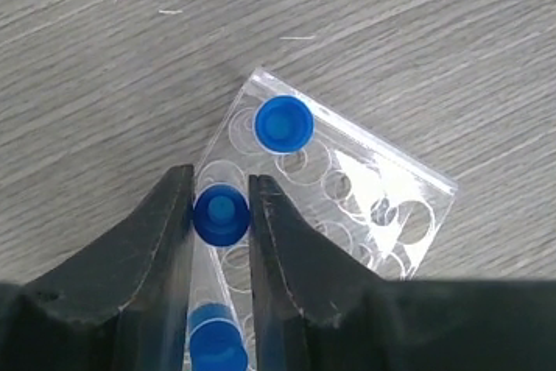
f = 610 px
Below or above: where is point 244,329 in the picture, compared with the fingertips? below
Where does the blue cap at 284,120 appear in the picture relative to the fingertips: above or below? above
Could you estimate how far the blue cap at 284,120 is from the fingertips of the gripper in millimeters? 29
